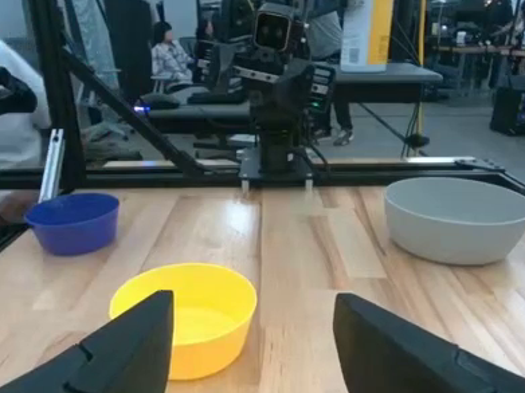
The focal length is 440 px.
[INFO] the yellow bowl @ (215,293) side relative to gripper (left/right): left
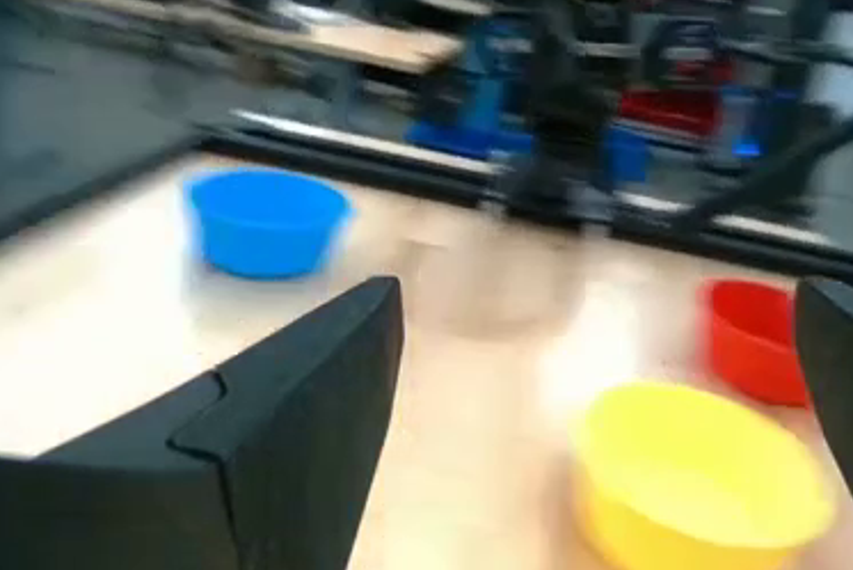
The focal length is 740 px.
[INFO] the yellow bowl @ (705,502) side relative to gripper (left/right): right
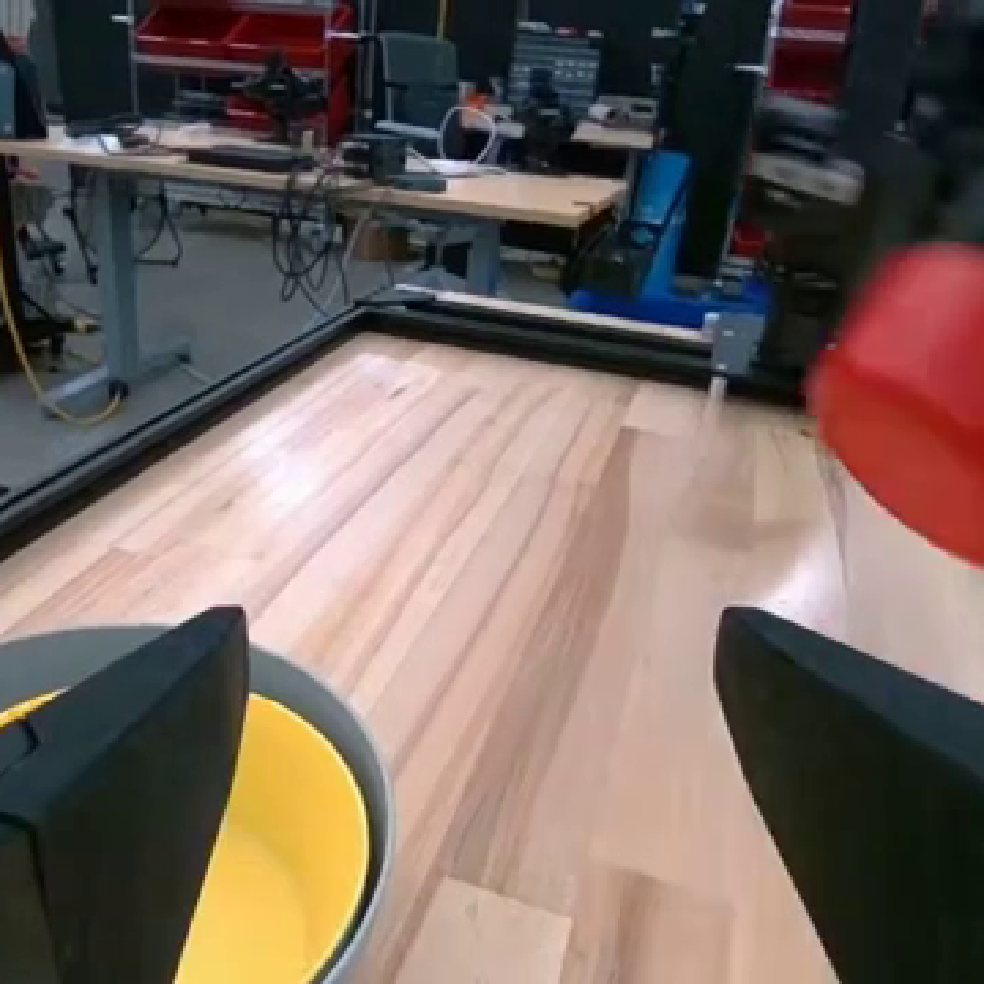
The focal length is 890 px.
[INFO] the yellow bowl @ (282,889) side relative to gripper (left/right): left
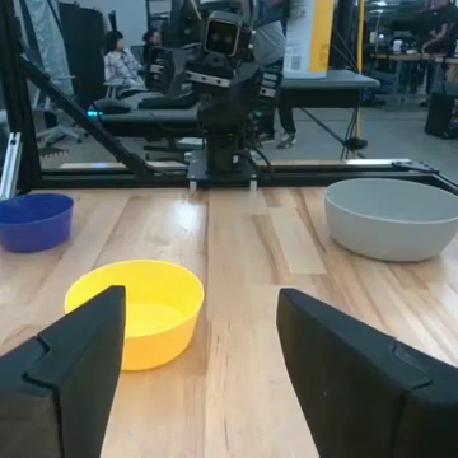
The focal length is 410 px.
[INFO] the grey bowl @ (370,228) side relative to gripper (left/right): right
